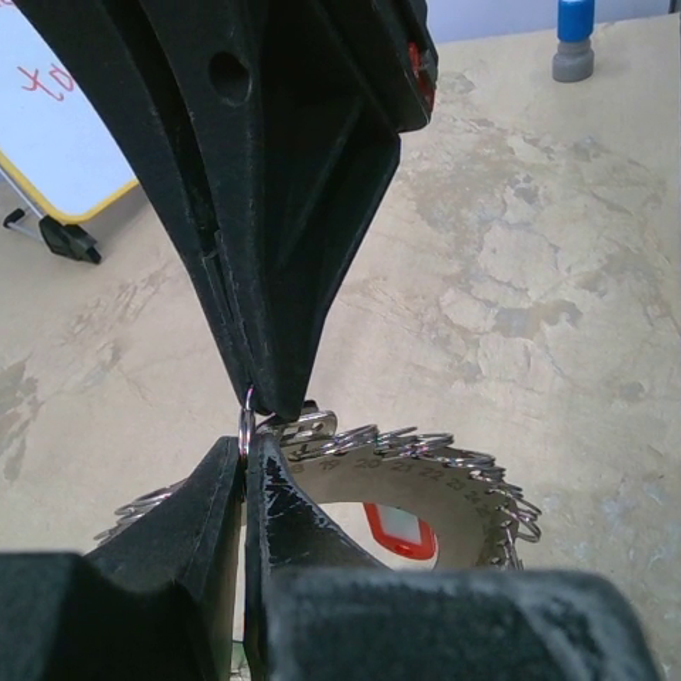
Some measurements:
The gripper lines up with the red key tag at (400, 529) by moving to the right.
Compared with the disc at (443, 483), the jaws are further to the left in the image.
